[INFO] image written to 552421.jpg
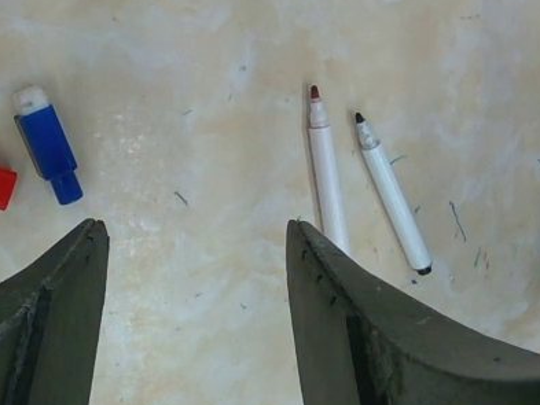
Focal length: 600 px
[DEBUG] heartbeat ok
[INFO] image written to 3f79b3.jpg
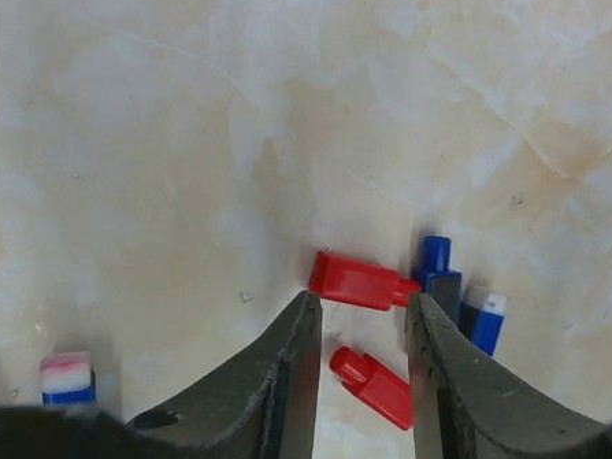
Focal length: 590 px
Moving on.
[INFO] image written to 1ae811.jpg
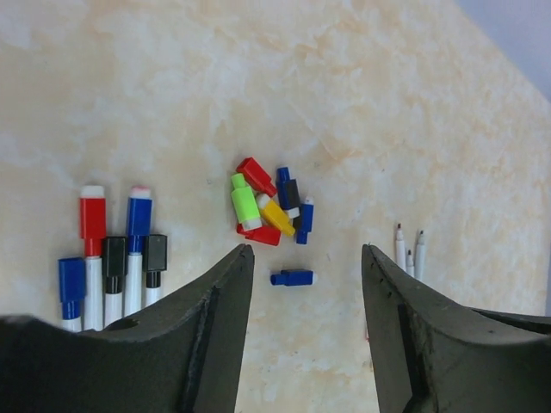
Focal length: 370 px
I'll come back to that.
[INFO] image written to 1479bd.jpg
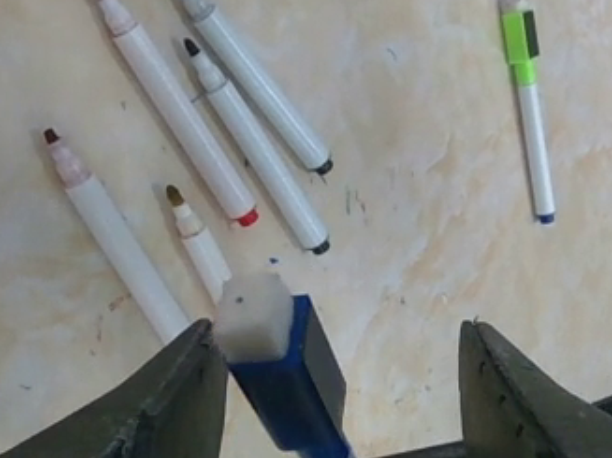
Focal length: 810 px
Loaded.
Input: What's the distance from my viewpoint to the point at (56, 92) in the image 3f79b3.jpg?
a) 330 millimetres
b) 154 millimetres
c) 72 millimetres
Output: b)
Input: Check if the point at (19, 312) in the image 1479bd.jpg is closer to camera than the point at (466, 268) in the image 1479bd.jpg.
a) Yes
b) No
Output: a)
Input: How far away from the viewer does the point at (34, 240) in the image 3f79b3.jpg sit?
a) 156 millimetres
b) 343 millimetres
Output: a)
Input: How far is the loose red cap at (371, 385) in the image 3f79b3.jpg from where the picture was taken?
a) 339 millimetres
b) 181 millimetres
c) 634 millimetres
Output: b)
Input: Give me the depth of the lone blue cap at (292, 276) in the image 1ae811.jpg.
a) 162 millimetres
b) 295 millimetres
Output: b)
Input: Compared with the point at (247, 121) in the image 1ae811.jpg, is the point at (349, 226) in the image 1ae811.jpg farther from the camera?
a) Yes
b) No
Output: a)
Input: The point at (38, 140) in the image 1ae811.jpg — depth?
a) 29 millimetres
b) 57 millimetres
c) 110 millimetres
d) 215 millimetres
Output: d)
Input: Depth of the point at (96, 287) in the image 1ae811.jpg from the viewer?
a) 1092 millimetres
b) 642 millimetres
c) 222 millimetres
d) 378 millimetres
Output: c)
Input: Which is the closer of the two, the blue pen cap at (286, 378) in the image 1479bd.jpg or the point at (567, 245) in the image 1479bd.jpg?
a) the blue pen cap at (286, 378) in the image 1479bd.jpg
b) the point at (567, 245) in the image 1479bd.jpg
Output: a)
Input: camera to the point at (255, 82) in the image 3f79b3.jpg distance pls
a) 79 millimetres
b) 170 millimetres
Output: b)
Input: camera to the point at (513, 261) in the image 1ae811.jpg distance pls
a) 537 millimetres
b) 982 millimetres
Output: a)
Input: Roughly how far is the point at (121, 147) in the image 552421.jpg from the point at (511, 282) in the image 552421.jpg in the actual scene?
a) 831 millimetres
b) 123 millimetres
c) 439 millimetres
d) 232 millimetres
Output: d)
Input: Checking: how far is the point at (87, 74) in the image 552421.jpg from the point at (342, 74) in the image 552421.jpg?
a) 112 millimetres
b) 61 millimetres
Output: a)
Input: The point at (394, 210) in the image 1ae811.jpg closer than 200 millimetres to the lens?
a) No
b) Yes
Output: a)
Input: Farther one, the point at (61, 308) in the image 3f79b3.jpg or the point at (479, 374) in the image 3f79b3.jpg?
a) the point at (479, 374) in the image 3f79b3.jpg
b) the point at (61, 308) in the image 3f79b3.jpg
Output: b)
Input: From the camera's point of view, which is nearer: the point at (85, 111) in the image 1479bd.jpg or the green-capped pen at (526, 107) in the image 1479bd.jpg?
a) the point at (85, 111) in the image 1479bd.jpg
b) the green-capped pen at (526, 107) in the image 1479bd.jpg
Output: a)
